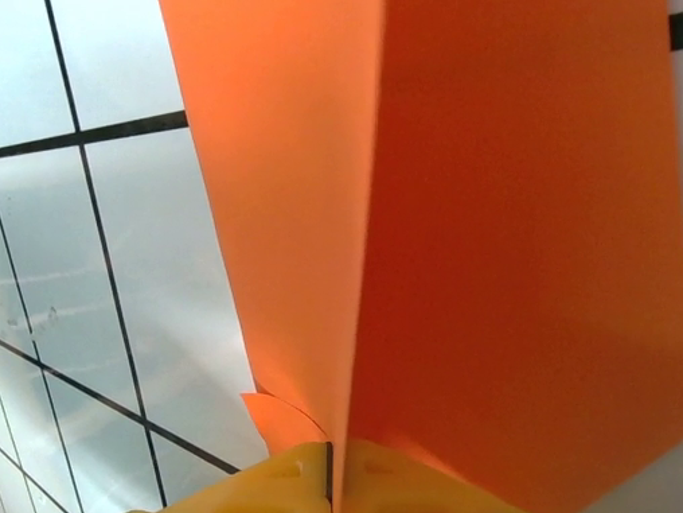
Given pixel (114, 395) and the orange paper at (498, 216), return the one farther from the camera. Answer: Pixel (114, 395).
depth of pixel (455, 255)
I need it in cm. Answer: 8.3 cm.
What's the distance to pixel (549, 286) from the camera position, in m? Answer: 0.076 m.
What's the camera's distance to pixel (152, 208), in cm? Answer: 14.6 cm.
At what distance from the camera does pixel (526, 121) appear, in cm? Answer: 7.1 cm.
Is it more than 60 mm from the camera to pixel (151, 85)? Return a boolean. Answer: True
